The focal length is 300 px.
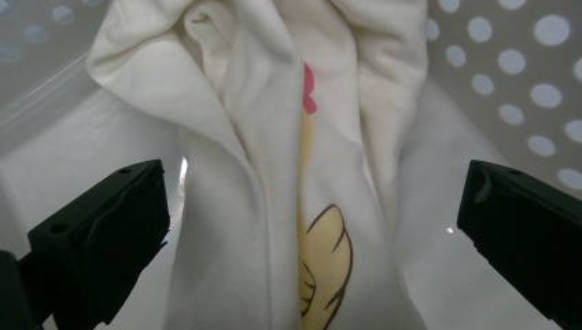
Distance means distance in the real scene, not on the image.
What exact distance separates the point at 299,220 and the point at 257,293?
2.2 cm

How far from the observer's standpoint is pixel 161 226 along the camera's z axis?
8.6 centimetres

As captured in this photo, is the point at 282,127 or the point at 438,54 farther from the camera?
the point at 438,54

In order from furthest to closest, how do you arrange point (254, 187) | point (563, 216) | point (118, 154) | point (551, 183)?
point (118, 154), point (551, 183), point (254, 187), point (563, 216)

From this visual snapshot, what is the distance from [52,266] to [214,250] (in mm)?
37

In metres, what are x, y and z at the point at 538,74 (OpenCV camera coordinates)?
(0.077, -0.028, 0.092)

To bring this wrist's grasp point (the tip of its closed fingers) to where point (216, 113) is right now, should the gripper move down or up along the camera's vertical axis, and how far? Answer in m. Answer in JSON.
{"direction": "up", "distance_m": 0.025}

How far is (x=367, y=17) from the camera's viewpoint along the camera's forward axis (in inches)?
4.09

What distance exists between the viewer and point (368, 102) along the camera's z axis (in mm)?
110

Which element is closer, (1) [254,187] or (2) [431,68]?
(1) [254,187]

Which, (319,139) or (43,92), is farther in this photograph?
(43,92)

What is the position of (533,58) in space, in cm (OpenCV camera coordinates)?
(7.4, -3.3, 9.0)

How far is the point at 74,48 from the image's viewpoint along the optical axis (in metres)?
0.144

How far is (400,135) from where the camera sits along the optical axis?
110 mm

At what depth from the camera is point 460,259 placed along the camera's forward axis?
0.399 ft

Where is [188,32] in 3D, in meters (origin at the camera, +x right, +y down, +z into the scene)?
(-0.045, -0.058, 0.130)

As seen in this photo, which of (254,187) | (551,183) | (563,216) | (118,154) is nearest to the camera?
(563,216)

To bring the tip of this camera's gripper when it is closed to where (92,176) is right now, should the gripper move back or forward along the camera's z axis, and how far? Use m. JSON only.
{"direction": "forward", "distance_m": 0.026}

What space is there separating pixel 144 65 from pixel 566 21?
0.142 m

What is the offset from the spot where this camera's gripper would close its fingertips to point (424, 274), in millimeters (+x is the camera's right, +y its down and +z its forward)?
(45, 37, 8)

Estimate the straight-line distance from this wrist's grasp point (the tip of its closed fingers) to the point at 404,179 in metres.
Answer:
0.042

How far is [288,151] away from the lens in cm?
8.8

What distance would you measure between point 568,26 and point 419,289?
0.099 metres

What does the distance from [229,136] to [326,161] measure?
31 mm

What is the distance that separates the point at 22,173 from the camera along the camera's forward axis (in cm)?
14.2

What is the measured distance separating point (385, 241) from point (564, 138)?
0.072m

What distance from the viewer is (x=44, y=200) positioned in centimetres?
13.9
